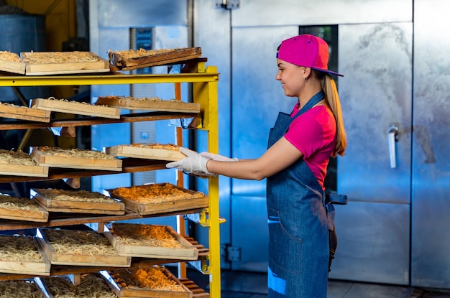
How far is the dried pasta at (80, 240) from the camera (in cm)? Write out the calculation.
Edge pixels: (46, 241), (111, 244)
Physical size ≈ 34.2 cm
Size in pixels = √((111 − 46)² + (244 − 241)²) = 65 px
Focal length ≈ 720 px
Depth = focal length × physical size / size in pixels = 720 × 34.2 / 65 = 378.8 cm
